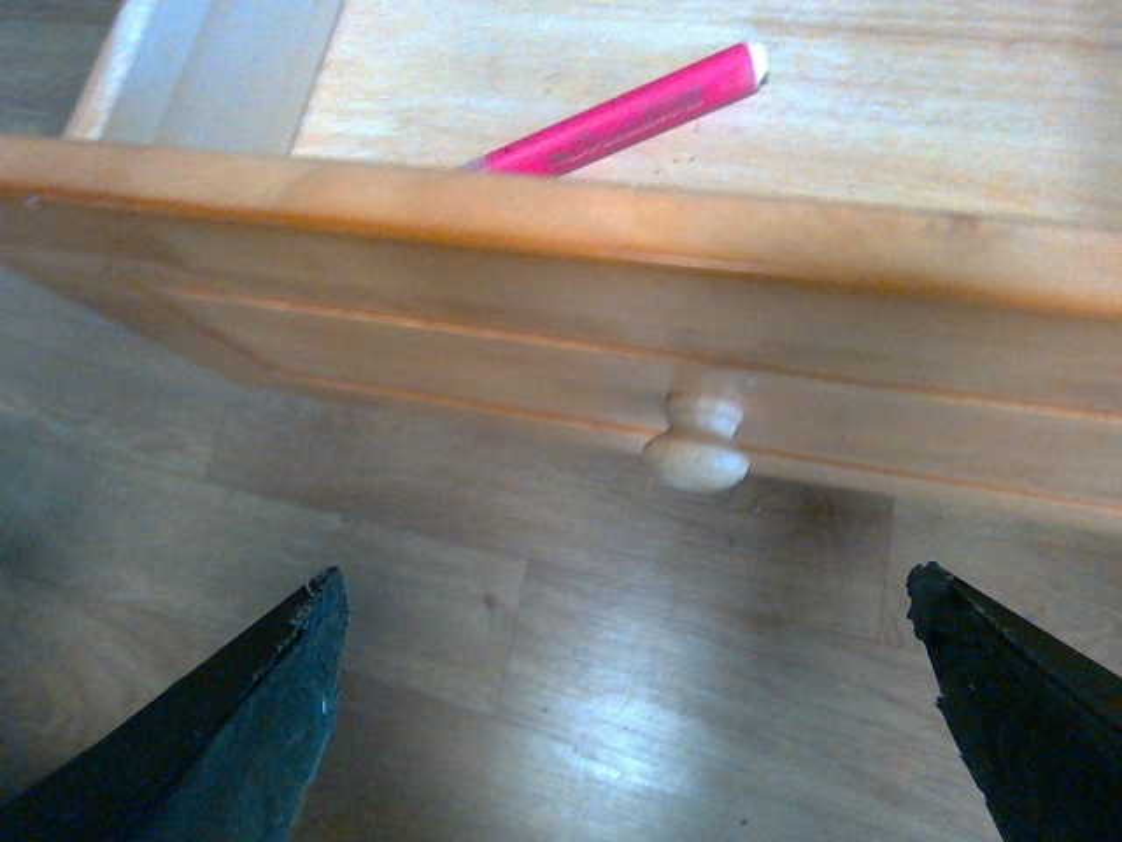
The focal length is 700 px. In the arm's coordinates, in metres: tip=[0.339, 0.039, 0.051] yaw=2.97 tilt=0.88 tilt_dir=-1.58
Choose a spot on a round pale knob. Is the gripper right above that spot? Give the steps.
Round pale knob: at (695, 456)
Where the gripper would land: (683, 660)
Offset right in the image ≈ 0.012 m
Offset up in the image ≈ 0.036 m
Image right, in the arm's axes = (cos(yaw), sin(yaw)) = (cos(2.97), sin(2.97)) = (-0.985, 0.171)
Image up, in the arm's axes = (-sin(yaw), cos(yaw)) = (-0.171, -0.985)
Move = offset right × image right + offset up × image up = 0.012 × (-0.985, 0.171) + 0.036 × (-0.171, -0.985) = (-0.018, -0.033) m
Target = tip + move = (0.339, 0.039) + (-0.018, -0.033) = (0.321, 0.006) m
Length of the move = √((-0.018)² + (-0.033)²) = 0.038 m
Lined up (within 0.02 m)? 0.038 ≥ 0.02, so no
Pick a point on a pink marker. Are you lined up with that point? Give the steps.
Pink marker: at (726, 78)
Where the gripper would land: (683, 660)
Offset right in the image ≈ 0.030 m
Offset up in the image ≈ 0.175 m
Image right, in the arm's axes = (cos(yaw), sin(yaw)) = (cos(2.97), sin(2.97)) = (-0.985, 0.171)
Image up, in the arm's axes = (-sin(yaw), cos(yaw)) = (-0.171, -0.985)
Move = offset right × image right + offset up × image up = 0.030 × (-0.985, 0.171) + 0.175 × (-0.171, -0.985) = (-0.059, -0.167) m
Target = tip + move = (0.339, 0.039) + (-0.059, -0.167) = (0.280, -0.128) m
Length of the move = √((-0.059)² + (-0.167)²) = 0.177 m
Lined up (within 0.02 m)? 0.177 ≥ 0.02, so no
